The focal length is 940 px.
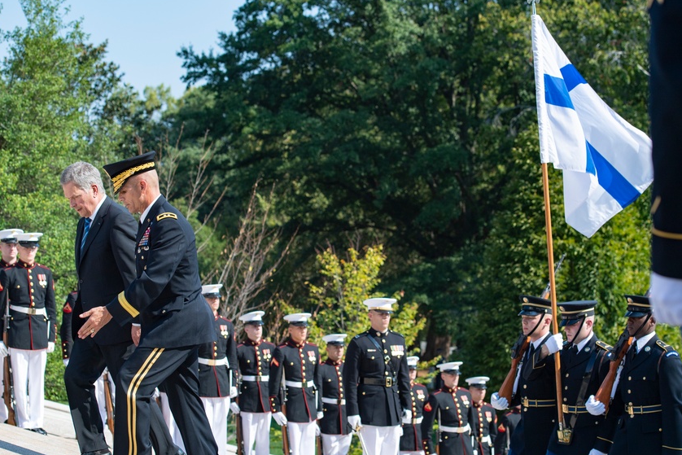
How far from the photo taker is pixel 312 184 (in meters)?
30.9

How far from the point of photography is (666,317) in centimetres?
215

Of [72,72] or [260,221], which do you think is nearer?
[72,72]

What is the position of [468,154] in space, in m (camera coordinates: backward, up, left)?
(-29.35, 2.28, -3.97)

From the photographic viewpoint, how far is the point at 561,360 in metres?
7.53

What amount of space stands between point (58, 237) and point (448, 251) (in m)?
14.3

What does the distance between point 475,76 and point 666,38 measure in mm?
28109

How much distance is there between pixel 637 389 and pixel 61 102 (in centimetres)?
1913

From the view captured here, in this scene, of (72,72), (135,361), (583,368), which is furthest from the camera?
(72,72)

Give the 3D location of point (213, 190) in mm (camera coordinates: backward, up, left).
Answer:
(-30373, 1201, 4087)

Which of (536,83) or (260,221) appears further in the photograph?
(260,221)

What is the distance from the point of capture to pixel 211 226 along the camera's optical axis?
108ft

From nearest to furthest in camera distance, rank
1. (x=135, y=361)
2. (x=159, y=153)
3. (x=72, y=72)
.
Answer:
(x=135, y=361)
(x=72, y=72)
(x=159, y=153)

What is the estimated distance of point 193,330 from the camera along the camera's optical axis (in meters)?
5.41

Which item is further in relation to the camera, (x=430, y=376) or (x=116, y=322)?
(x=430, y=376)

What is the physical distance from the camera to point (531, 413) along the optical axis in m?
7.41

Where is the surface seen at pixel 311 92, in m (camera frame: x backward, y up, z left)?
(-30.63, 4.38, 0.96)

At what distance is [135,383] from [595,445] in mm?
3549

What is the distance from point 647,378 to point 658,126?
16.6 feet

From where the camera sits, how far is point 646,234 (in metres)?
19.4

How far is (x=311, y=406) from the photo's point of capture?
39.9 feet

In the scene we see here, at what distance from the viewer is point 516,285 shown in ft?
64.2

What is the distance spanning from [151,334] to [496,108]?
25.1 meters
